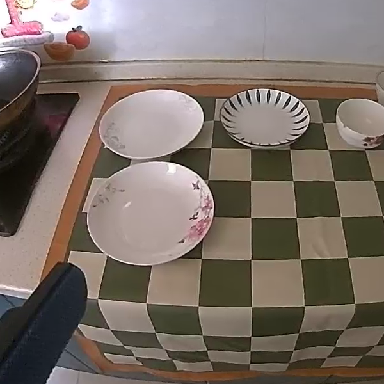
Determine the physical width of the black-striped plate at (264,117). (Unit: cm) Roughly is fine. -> 19
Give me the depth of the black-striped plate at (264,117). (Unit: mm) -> 812
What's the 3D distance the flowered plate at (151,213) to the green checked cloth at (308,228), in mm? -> 254
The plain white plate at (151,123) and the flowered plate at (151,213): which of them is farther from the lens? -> plain white plate
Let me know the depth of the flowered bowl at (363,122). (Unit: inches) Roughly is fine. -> 31
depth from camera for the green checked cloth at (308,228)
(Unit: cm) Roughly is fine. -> 61
